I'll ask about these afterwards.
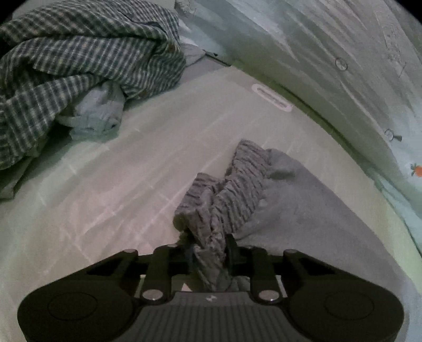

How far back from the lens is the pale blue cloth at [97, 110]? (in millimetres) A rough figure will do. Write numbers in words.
one hundred sixty-four millimetres
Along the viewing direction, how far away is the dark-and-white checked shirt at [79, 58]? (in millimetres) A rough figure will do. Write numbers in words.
one hundred twenty-one millimetres
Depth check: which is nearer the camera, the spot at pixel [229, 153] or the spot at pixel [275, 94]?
the spot at pixel [229, 153]
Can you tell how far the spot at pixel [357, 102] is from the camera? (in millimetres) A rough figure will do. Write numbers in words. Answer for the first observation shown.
two hundred eighty-four millimetres
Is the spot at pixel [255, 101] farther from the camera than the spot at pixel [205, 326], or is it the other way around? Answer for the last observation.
the spot at pixel [255, 101]
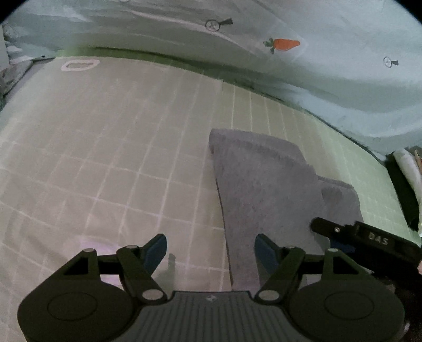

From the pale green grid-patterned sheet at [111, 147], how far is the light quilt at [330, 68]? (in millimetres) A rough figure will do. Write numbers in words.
four hundred nine millimetres
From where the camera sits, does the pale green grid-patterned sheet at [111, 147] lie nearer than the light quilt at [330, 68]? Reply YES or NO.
YES
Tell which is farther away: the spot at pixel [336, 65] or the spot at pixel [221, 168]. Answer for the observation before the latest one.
the spot at pixel [336, 65]
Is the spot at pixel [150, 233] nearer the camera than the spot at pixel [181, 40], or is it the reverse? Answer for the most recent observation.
the spot at pixel [150, 233]
